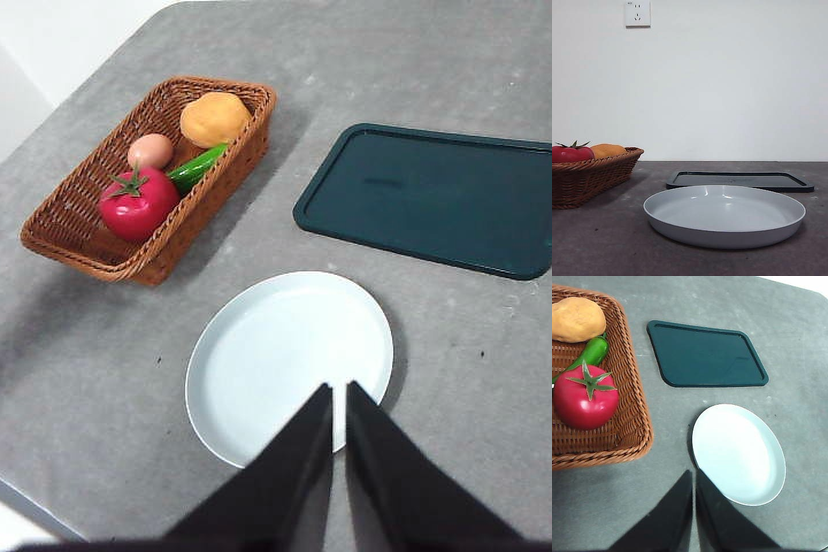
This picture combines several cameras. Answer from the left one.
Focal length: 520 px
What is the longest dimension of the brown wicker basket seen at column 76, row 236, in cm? 28.6
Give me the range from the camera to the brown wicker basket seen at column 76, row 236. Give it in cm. 61.7
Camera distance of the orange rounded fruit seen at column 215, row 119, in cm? 59.5
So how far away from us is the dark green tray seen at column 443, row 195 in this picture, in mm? 524
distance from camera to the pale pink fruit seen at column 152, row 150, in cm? 62.5
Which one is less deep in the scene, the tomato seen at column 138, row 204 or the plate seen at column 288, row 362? plate
